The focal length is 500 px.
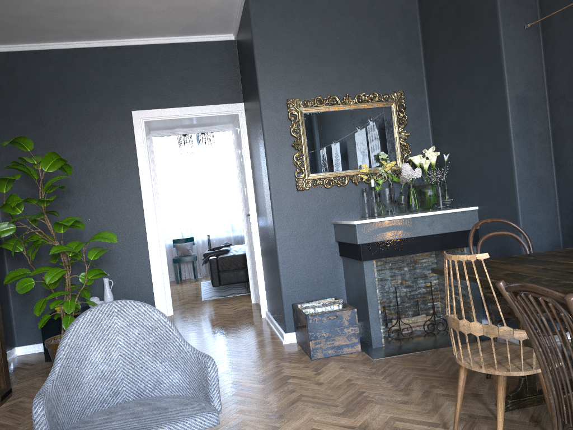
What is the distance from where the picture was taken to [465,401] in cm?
262

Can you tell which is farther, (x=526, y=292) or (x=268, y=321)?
(x=268, y=321)

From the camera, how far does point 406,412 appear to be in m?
2.56

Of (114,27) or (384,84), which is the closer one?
(384,84)

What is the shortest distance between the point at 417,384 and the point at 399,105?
2414 mm

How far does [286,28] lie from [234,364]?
2755mm

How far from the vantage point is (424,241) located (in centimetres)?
376

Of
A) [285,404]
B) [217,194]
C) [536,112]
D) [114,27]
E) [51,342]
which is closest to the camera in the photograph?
[285,404]

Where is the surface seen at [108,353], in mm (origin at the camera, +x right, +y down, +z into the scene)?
(-726, 532, 2020)

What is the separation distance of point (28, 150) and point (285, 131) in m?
2.04

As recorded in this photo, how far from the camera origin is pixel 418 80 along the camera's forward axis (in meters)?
4.38

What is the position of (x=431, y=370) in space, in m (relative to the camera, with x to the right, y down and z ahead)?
(0.91, 0.93, 3.14)

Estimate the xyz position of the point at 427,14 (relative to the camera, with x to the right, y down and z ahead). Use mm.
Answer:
(1202, -1774, 4221)

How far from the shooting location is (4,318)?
466 cm

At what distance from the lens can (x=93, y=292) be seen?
498 cm

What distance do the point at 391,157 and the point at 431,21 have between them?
46.3 inches

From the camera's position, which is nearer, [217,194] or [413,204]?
[413,204]

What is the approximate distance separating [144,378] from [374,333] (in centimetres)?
210

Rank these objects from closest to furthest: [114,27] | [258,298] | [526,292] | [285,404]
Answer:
[526,292] → [285,404] → [114,27] → [258,298]

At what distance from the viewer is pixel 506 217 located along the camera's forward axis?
348cm

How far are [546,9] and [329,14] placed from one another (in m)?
1.70

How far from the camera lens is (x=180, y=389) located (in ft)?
6.70

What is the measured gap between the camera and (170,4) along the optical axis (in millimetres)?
4322
